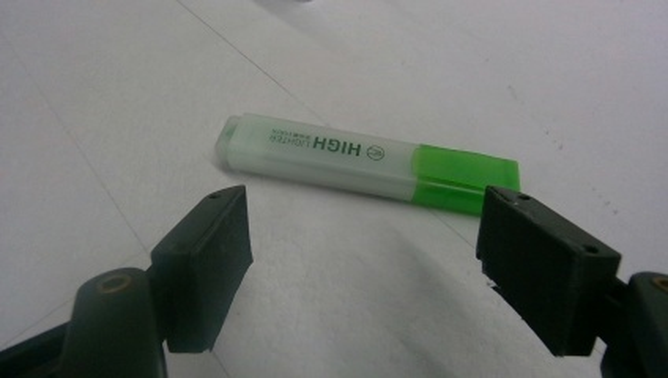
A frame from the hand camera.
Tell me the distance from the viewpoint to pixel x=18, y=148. 15.0 cm
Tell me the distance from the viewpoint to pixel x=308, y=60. 18.5 cm
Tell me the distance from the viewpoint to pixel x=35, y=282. 12.1 cm
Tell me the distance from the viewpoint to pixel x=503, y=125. 16.6 cm
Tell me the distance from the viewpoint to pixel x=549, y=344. 7.4 cm
